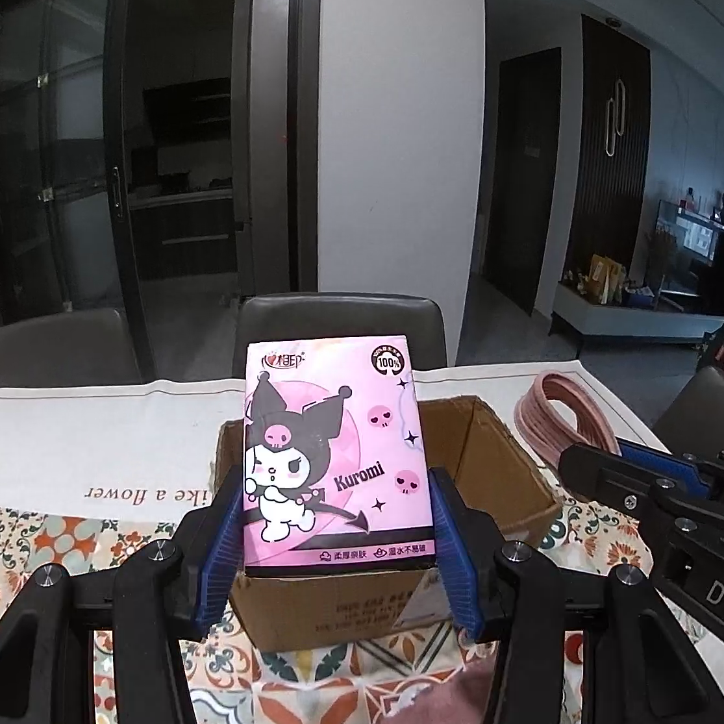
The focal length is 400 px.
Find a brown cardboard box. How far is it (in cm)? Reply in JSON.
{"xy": [286, 613], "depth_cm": 23.0}
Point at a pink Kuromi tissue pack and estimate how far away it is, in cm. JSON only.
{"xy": [336, 482], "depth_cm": 9.9}
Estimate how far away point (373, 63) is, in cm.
102.5
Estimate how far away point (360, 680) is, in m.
0.261
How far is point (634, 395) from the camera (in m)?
1.849
